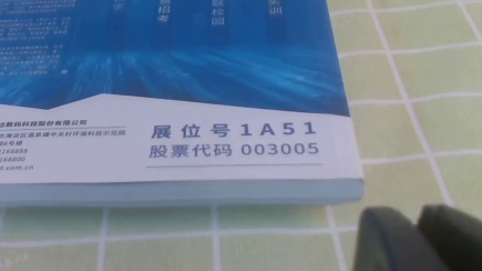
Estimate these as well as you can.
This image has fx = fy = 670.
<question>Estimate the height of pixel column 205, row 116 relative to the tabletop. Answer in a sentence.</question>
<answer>Measured up from the tabletop, pixel column 205, row 116 is at 3.0 cm.</answer>
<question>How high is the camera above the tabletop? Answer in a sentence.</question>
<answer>The lens's height over the tabletop is 22.3 cm.</answer>
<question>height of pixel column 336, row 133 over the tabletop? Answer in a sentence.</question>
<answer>Measured up from the tabletop, pixel column 336, row 133 is at 3.0 cm.</answer>
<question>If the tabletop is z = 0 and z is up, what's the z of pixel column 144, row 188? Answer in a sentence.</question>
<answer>Pixel column 144, row 188 is 2.4 cm above the tabletop.</answer>
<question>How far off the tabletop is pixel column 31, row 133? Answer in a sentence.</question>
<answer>Relative to the tabletop, the height of pixel column 31, row 133 is 3.0 cm.</answer>
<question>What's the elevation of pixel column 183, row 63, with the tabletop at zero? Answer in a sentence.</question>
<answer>Relative to the tabletop, the height of pixel column 183, row 63 is 3.1 cm.</answer>
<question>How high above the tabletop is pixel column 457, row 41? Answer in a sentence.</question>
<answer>Pixel column 457, row 41 is 0.0 cm above the tabletop.</answer>
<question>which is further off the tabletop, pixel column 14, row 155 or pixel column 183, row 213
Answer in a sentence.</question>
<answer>The one that's higher is pixel column 14, row 155.</answer>
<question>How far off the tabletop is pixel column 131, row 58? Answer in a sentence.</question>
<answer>Relative to the tabletop, the height of pixel column 131, row 58 is 3.1 cm.</answer>
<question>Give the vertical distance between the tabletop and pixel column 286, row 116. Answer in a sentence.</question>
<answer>Relative to the tabletop, the height of pixel column 286, row 116 is 3.0 cm.</answer>
